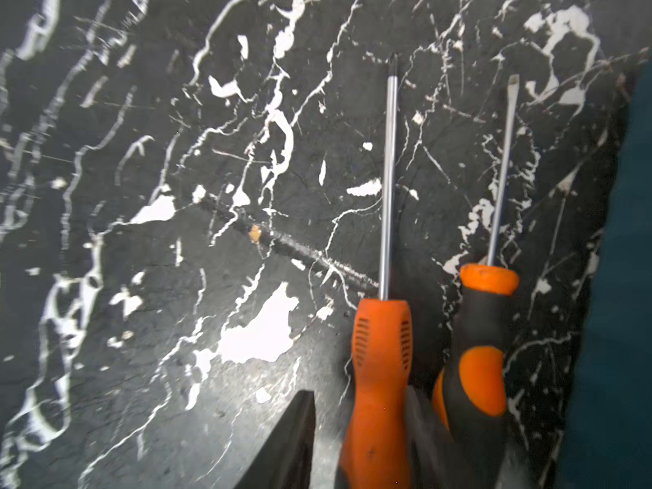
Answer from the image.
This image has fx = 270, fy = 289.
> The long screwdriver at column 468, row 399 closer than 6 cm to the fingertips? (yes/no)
yes
